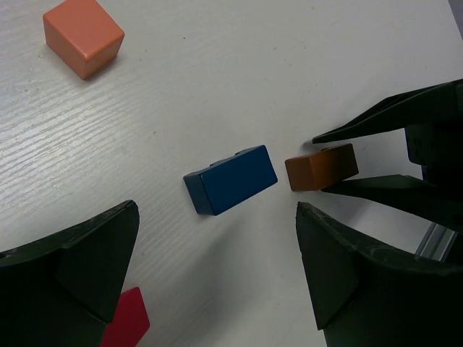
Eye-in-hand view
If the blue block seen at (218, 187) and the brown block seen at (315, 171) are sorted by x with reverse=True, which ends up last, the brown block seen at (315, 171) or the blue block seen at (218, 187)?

The blue block.

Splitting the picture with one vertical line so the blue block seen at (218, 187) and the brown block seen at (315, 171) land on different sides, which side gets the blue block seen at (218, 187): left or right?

Left.

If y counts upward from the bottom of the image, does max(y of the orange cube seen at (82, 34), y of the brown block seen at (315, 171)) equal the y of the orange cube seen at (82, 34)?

Yes.

